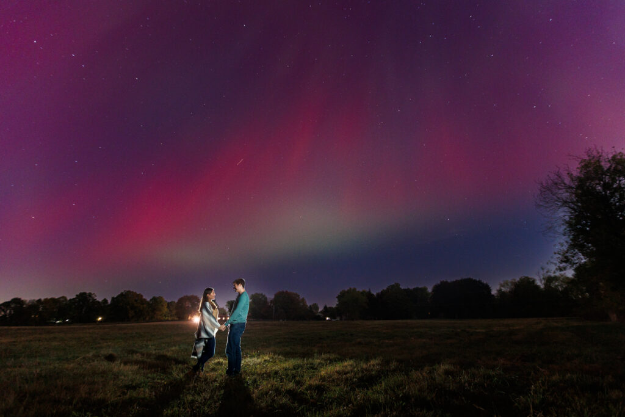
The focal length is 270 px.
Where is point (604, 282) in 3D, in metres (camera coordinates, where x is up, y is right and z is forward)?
(-4.84, 19.14, 17.44)

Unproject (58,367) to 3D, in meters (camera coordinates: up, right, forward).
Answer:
(-5.31, -8.46, 8.88)

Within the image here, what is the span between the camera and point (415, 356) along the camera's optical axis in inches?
421

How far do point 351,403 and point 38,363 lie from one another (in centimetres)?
1233

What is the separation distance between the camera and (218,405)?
5188 millimetres

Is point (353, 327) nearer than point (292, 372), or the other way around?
point (292, 372)

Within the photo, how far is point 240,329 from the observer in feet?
26.2

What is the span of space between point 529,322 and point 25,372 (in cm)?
5943

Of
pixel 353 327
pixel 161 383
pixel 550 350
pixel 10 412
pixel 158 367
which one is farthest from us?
pixel 353 327

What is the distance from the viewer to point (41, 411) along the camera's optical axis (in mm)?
4793

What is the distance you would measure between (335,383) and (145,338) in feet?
71.3

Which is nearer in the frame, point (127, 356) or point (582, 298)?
point (127, 356)

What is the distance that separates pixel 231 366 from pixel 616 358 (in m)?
13.0

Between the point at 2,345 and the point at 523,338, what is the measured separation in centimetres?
3321

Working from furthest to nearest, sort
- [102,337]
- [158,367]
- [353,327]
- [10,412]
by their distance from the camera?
1. [353,327]
2. [102,337]
3. [158,367]
4. [10,412]

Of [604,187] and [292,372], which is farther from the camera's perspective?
[604,187]

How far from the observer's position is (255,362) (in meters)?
9.39

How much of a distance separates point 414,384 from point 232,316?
513cm

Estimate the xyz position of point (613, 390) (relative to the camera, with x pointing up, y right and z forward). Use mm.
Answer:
(-3596, 5956, 5262)

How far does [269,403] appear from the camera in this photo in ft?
17.0

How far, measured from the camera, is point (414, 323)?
42438 mm

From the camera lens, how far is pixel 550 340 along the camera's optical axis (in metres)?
14.9

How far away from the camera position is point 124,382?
6824 millimetres
